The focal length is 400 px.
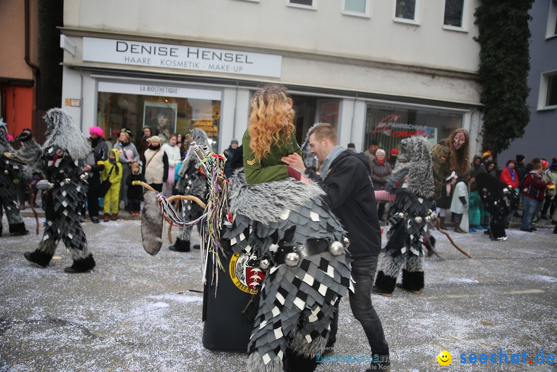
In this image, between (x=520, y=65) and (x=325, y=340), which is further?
(x=520, y=65)

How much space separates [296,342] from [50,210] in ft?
12.9

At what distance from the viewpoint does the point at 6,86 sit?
43.4ft

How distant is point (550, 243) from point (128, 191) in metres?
9.79

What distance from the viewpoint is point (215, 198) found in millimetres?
2840

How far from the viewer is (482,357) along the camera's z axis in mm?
3516

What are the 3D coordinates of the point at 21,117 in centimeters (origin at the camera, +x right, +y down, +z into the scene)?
(-875, -233, 1348)

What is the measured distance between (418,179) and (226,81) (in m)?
7.97

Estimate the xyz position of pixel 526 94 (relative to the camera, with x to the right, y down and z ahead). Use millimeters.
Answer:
(8402, -3086, 13422)

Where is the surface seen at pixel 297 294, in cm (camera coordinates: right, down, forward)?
(12, 66, 244)

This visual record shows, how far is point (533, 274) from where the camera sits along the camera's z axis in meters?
6.28

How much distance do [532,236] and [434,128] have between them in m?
5.10

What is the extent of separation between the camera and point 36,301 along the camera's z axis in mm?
4168

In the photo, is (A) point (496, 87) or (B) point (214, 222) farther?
(A) point (496, 87)

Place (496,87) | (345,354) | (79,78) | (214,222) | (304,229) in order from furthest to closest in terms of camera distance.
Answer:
(496,87), (79,78), (345,354), (214,222), (304,229)

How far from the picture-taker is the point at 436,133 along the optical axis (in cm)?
1375

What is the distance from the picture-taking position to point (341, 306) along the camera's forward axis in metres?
4.59

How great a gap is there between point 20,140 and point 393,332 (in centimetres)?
494

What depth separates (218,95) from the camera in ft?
38.7

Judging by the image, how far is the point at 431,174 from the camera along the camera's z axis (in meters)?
4.98

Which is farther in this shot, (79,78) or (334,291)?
(79,78)

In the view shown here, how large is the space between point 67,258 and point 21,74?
10354mm

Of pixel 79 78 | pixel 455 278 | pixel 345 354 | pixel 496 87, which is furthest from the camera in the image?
pixel 496 87
